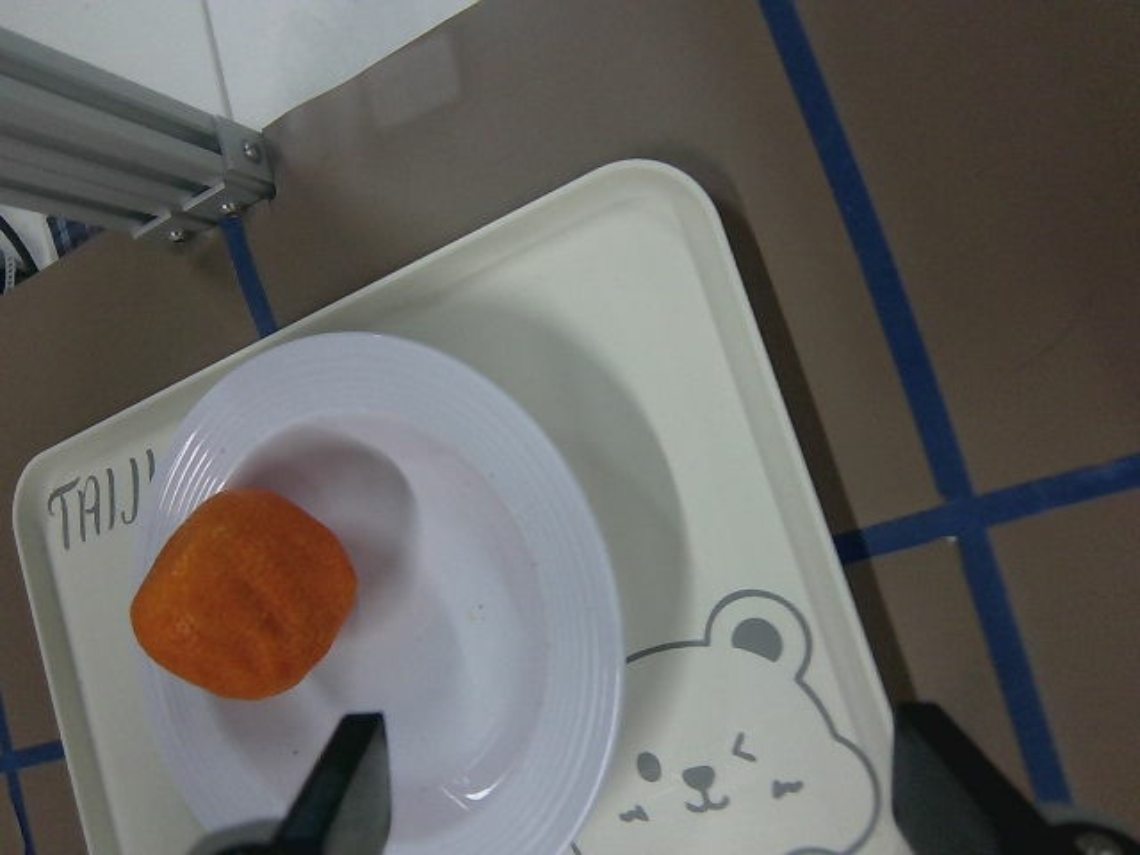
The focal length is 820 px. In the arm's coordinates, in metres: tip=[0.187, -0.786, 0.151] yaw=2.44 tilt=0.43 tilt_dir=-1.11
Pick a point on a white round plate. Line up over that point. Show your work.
White round plate: pixel (481, 636)
Going straight down, the gripper lands at: (762, 620)
Error right in the image ≈ -0.110 m
Error up in the image ≈ -0.011 m
Image right, in the arm's axes = (cos(yaw), sin(yaw)) = (cos(2.44), sin(2.44)) = (-0.764, 0.645)
Image up, in the arm's axes = (-sin(yaw), cos(yaw)) = (-0.645, -0.764)
Move = error right × image right + error up × image up = -0.110 × (-0.764, 0.645) + (-0.011) × (-0.645, -0.764) = (0.091, -0.063) m
Target = tip + move = (0.187, -0.786) + (0.091, -0.063) = (0.278, -0.849) m
Distance to move = √(0.091² + (-0.063)²) = 0.111 m
Lined up before the move (within 0.02 m)? 0.111 ≥ 0.02, so no
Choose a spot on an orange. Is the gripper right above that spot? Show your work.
Orange: pixel (246, 595)
Going straight down, the gripper lands at: (762, 620)
Error right in the image ≈ -0.162 m
Error up in the image ≈ 0.011 m
Image right, in the arm's axes = (cos(yaw), sin(yaw)) = (cos(2.44), sin(2.44)) = (-0.764, 0.645)
Image up, in the arm's axes = (-sin(yaw), cos(yaw)) = (-0.645, -0.764)
Move = error right × image right + error up × image up = -0.162 × (-0.764, 0.645) + 0.011 × (-0.645, -0.764) = (0.117, -0.113) m
Target = tip + move = (0.187, -0.786) + (0.117, -0.113) = (0.304, -0.899) m
Distance to move = √(0.117² + (-0.113)²) = 0.163 m
Lined up (within 0.02 m)? 0.163 ≥ 0.02, so no
